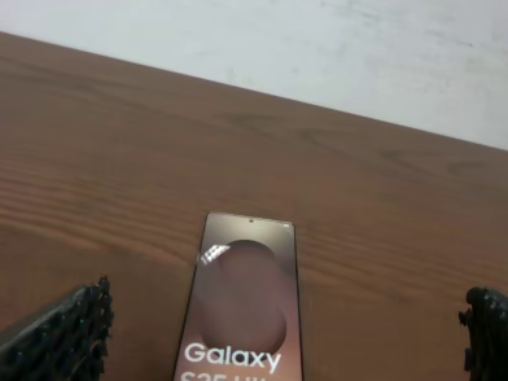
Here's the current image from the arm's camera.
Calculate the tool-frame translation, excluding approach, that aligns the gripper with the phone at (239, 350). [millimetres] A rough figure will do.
left: 36 millimetres / down: 144 millimetres
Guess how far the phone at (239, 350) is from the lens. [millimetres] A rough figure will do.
about 256 millimetres
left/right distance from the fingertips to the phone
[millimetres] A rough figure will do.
left: 36 millimetres
